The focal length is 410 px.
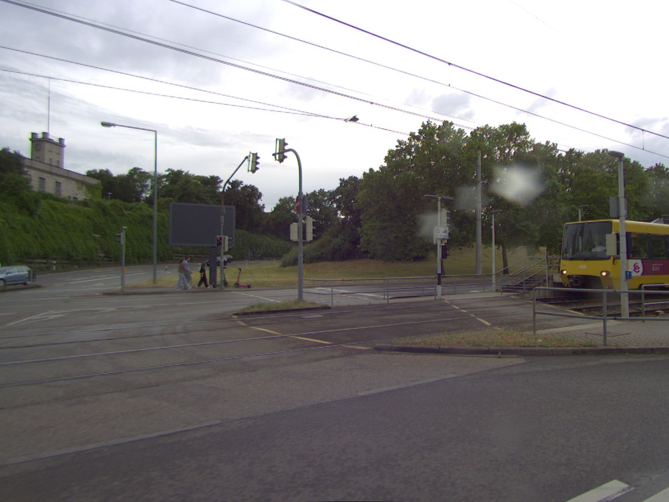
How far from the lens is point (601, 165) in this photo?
5623 cm

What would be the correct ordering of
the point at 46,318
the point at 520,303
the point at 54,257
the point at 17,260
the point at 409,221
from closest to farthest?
the point at 46,318 < the point at 520,303 < the point at 409,221 < the point at 17,260 < the point at 54,257

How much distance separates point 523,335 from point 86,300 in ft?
53.6

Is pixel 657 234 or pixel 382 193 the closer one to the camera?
pixel 657 234

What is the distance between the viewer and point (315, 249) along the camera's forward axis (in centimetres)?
6376

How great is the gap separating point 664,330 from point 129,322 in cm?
1161

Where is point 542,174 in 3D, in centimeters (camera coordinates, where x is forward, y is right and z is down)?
(4492, 2328, -824)

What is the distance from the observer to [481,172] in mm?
41851

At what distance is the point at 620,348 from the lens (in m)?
6.40

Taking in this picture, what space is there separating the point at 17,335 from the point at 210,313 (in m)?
4.26

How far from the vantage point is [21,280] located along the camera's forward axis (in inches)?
1210

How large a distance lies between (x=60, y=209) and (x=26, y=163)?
14265mm

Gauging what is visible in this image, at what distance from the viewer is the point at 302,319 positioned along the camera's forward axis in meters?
10.5

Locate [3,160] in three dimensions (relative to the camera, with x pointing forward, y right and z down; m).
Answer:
(54.53, -41.74, -10.98)

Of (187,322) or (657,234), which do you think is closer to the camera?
(187,322)

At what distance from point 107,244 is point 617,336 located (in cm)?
6867

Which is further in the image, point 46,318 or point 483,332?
point 46,318

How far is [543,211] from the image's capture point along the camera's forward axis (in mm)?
44332

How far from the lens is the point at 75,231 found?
57.6 m

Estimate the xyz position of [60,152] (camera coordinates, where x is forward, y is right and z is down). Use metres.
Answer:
(80.41, -51.44, -17.83)

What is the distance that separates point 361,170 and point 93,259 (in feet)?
139

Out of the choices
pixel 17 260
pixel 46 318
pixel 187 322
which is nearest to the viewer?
pixel 187 322

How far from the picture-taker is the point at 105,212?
66463mm
